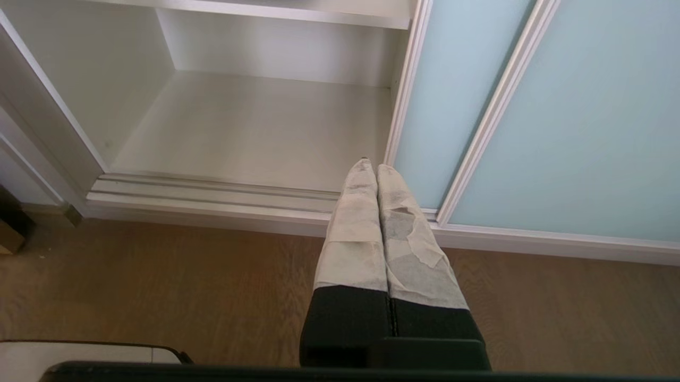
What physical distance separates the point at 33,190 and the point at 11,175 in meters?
0.05

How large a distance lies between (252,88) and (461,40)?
2.480 feet

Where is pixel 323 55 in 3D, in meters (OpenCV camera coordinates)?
(-0.059, -0.434, 1.090)

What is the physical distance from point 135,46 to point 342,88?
0.60 metres

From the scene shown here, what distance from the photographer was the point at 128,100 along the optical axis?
3.020 feet

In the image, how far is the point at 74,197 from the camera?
0.80 m

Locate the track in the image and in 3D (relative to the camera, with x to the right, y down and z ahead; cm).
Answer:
[212,193], at (-32.2, 0.4, 85.2)

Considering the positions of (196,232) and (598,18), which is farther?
(196,232)

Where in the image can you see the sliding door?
(451, 106)

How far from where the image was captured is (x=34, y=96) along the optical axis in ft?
2.22

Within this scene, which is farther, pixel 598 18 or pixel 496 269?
pixel 496 269

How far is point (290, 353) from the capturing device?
69.0 centimetres

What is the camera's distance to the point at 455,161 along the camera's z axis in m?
0.70

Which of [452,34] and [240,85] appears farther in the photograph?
[240,85]

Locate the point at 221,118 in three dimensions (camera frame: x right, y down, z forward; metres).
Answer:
(-0.355, -0.218, 1.007)

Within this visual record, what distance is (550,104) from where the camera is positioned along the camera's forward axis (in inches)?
21.49

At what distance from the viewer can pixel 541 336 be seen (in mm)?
769

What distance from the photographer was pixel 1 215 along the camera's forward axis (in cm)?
79.4

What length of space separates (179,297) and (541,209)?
2.722ft
